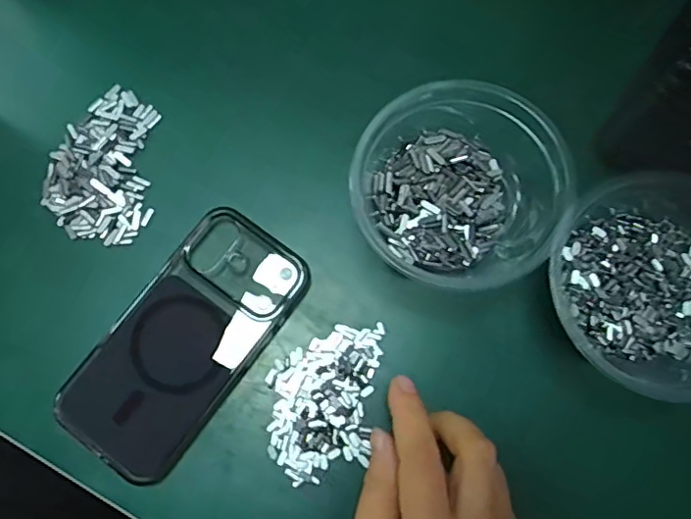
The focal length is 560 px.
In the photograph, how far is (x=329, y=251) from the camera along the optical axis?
37.1 cm

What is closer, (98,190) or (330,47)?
(98,190)

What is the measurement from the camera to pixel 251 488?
0.30m

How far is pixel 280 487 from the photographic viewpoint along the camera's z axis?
0.30 m

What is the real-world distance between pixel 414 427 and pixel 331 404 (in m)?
0.06

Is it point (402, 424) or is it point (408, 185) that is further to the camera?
point (408, 185)

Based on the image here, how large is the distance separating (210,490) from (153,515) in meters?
0.03

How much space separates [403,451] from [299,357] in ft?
0.27

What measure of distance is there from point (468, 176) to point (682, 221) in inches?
4.58

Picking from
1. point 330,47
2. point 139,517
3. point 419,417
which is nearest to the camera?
point 419,417

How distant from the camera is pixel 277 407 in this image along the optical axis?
1.017 ft

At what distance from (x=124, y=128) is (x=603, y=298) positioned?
0.30 meters

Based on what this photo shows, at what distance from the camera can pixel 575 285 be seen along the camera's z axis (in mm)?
306

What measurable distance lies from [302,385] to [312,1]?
0.30m

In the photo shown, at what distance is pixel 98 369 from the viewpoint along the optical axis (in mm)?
303

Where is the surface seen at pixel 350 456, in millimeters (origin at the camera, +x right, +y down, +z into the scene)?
(2, 107, 302)

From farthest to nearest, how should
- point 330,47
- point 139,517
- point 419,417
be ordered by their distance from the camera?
point 330,47 > point 139,517 > point 419,417

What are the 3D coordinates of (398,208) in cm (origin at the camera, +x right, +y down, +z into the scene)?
(2.9, -2.8, 31.8)

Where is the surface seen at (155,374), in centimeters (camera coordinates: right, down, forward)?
(-10.4, 6.3, 30.3)

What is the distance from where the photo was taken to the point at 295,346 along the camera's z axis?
1.045ft

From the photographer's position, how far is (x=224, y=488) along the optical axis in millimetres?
303

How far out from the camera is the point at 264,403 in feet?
1.02

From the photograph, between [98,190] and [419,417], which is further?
[98,190]
